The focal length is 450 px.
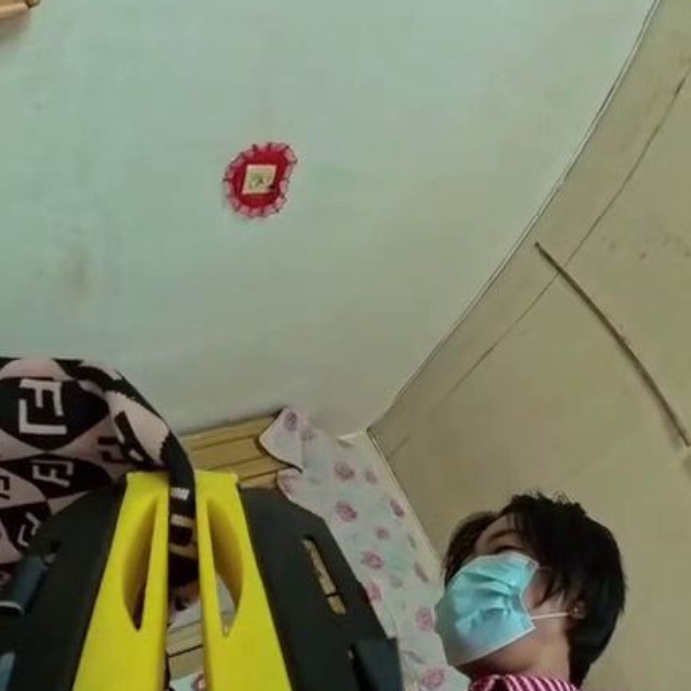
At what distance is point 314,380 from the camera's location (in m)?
2.669

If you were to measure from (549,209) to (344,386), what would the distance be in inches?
64.74

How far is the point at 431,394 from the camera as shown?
320.6 centimetres

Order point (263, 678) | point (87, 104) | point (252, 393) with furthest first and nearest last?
point (252, 393) > point (87, 104) > point (263, 678)

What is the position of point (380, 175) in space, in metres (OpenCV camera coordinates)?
(0.165, -0.674, 1.838)

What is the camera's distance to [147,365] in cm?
184.0

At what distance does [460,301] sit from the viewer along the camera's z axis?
2.900m

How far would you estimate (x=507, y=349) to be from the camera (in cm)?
280.2

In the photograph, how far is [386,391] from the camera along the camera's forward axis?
129.04 inches

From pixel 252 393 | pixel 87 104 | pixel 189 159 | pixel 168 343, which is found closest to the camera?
pixel 87 104

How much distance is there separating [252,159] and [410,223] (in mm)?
884

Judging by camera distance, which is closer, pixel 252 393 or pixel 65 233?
pixel 65 233

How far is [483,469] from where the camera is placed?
2.861m

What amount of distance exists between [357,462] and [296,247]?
133.7cm

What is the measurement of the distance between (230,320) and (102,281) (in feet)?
2.015

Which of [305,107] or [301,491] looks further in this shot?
[301,491]

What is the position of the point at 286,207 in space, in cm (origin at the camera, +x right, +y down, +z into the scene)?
(-19.3, -51.6, 170.4)

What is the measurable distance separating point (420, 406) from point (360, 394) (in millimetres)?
462

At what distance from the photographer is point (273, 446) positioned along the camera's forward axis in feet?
7.984

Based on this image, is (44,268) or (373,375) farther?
(373,375)

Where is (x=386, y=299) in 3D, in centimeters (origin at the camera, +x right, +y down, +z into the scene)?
(21.8, -24.1, 246.5)

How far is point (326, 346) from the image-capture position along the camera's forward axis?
2485mm

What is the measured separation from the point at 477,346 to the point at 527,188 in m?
1.012
